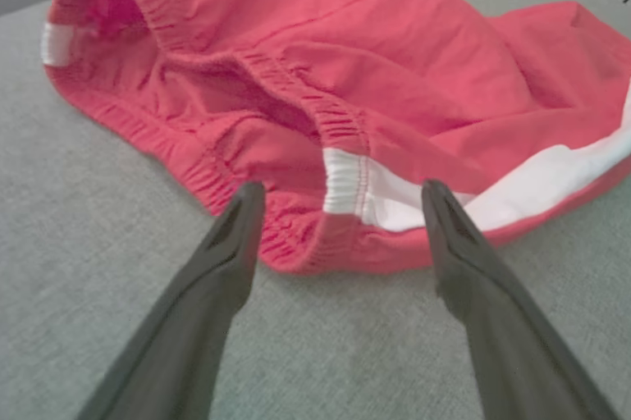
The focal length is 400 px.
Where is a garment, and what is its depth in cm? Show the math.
Pixel: (396, 87)
Opposite edges: (41, 52), (620, 179)
Size in pixels = sqrt((620 - 41)^2 + (179 - 52)^2) = 593 px
Actual size ≈ 27.6 cm
Distance from the camera = focal length * actual size / size in pixels = 400 * 27.6 / 593 = 18.6 cm
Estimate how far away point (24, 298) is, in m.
0.13
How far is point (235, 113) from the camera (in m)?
0.17
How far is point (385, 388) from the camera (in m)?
0.13
